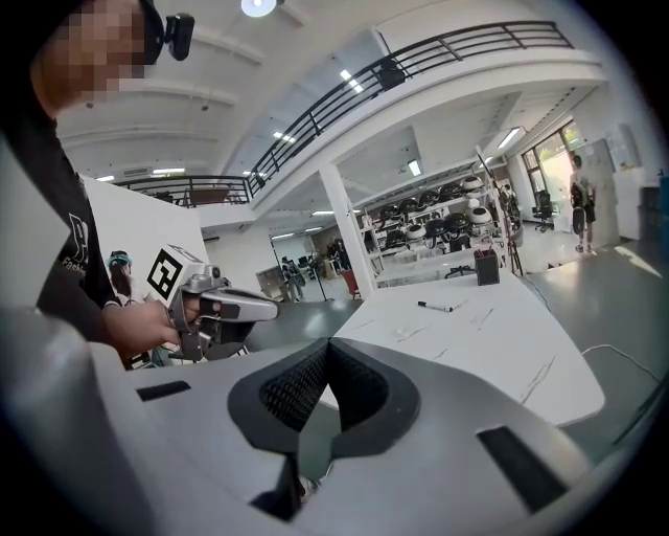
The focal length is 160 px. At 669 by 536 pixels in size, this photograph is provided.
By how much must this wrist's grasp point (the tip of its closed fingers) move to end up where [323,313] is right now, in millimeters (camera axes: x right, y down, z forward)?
(-176, 915, 2865)

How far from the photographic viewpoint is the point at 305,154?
7.877 feet

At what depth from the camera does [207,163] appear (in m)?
4.693

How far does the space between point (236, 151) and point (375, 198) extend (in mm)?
4866

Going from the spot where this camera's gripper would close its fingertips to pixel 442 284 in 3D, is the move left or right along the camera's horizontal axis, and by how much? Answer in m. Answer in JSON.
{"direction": "right", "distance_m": 0.529}

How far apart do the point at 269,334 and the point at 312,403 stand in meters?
3.229

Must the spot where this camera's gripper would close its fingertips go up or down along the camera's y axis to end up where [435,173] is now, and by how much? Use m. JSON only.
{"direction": "up", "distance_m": 1.246}

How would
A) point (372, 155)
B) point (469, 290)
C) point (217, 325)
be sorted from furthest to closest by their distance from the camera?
1. point (372, 155)
2. point (469, 290)
3. point (217, 325)

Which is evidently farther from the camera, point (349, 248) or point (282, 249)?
point (282, 249)

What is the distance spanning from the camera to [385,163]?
345.7cm

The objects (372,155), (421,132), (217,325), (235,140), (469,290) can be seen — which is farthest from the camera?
(235,140)

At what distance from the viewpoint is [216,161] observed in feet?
14.838

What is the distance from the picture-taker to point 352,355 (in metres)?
0.082

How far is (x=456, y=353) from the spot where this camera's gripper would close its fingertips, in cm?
39.1

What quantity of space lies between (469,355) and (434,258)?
273.4 cm

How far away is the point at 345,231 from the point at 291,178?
1566 mm

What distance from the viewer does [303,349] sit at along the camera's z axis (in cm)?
9.4

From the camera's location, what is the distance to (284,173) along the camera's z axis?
9.116ft

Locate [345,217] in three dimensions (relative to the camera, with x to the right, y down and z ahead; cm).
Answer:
(19.9, -73.7, 245.7)

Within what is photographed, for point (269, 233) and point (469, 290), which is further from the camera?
point (269, 233)

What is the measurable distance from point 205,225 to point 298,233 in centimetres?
314.4

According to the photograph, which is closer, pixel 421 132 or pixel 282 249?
pixel 421 132

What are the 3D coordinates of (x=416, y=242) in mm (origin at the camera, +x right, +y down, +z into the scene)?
(1186, -300, 2082)

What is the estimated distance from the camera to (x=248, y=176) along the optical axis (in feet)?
12.557

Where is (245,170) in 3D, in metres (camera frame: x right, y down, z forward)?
(-3.841, -4.083, 5.813)

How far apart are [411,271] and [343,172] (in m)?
2.695

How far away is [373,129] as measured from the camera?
1785 millimetres
